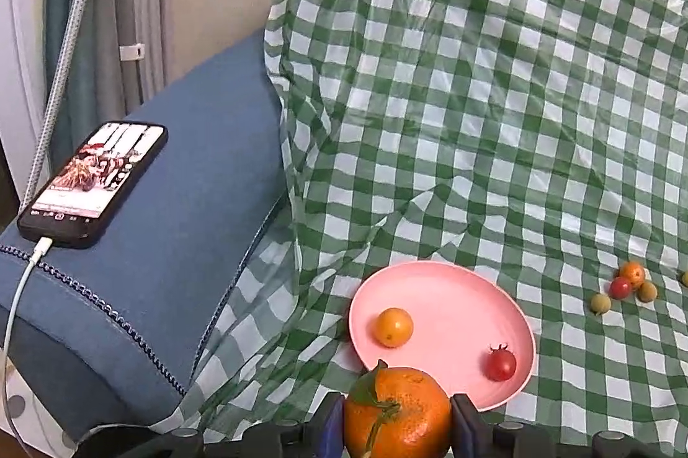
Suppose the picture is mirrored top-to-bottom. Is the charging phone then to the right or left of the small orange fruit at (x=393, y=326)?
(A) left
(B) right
A
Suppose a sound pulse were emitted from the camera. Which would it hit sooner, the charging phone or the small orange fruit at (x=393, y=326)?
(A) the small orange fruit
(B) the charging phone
B
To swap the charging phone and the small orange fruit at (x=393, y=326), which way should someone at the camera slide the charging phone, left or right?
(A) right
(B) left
A
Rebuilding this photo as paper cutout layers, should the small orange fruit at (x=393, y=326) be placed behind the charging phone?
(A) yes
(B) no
A
